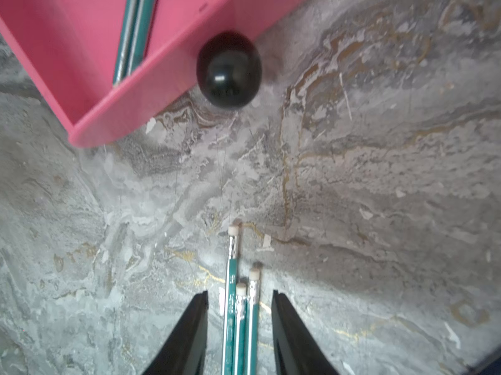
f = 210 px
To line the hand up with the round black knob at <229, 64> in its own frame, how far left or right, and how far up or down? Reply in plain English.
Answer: To line the gripper up with the round black knob at <229, 64> in its own frame, it should move 0.006 m to the left and 0.091 m up.
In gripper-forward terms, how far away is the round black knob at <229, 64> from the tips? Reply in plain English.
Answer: Depth-wise, along the approach, the round black knob at <229, 64> lies in front of the fingers by 0.037 m.
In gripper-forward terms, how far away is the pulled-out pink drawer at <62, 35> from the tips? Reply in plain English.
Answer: Depth-wise, along the approach, the pulled-out pink drawer at <62, 35> lies in front of the fingers by 0.088 m.
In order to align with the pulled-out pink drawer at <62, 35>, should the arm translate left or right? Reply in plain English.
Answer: The lateral correction needed for the pulled-out pink drawer at <62, 35> is to the left.
